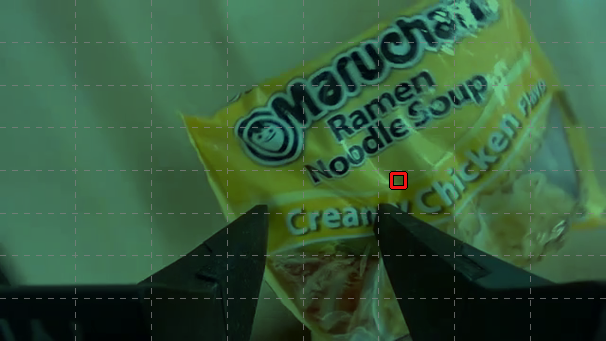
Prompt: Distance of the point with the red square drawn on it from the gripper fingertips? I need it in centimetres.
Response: Approximately 2.7cm

